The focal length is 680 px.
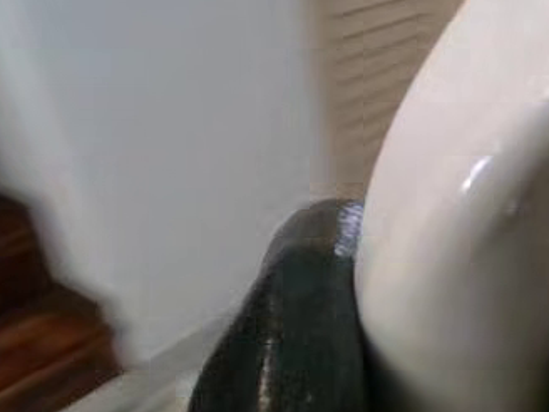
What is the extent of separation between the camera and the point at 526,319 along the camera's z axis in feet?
0.19

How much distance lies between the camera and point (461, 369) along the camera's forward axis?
59 millimetres

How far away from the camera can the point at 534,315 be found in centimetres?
5.8

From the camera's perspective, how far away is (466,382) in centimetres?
6.0
